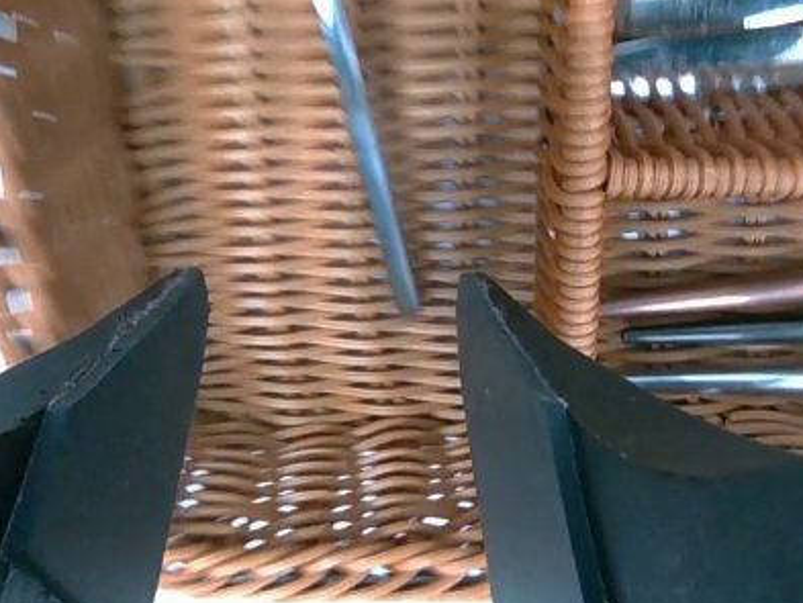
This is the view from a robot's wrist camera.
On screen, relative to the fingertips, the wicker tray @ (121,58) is higher.
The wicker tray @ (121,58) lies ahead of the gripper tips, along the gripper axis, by 7.3cm.
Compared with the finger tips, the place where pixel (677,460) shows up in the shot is lower.
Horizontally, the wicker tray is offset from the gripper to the left.
